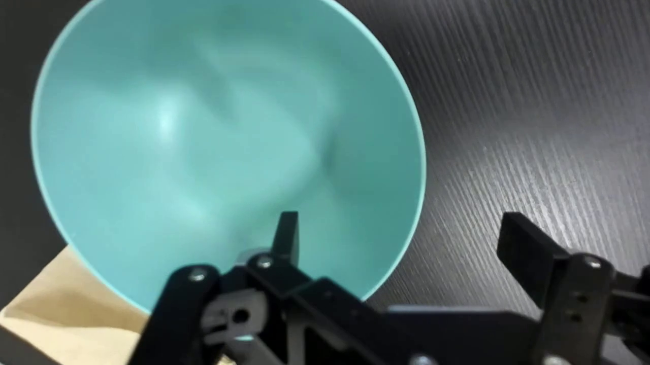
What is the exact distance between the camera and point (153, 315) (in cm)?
9.2

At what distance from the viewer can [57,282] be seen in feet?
0.876

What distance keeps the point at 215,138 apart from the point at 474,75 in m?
0.154

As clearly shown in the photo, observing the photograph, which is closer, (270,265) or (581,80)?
(270,265)

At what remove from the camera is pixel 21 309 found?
27.5 cm

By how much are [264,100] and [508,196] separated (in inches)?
6.37

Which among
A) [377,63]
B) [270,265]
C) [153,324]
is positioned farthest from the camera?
[377,63]

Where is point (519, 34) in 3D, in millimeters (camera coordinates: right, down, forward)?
(104, -81, 201)

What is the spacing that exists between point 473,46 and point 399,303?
17.6 cm

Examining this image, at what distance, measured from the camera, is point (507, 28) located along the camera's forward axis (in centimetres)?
20.1

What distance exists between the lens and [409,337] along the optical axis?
2.99 inches

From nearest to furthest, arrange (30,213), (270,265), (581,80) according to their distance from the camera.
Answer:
(270,265)
(581,80)
(30,213)

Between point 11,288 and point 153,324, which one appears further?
point 11,288

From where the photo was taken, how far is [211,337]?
0.337ft

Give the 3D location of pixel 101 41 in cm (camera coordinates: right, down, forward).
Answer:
(-9.3, -5.9, 15.4)

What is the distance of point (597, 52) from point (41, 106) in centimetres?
27.1

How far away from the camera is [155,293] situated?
0.625ft

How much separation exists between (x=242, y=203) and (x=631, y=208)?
9.56 inches

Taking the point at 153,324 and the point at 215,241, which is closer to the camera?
the point at 153,324

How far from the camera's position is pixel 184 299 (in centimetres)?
9.6

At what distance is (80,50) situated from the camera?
0.150 meters

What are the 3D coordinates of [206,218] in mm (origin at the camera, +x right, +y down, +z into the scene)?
(-74, 21, 228)

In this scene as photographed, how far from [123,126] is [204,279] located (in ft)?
0.402
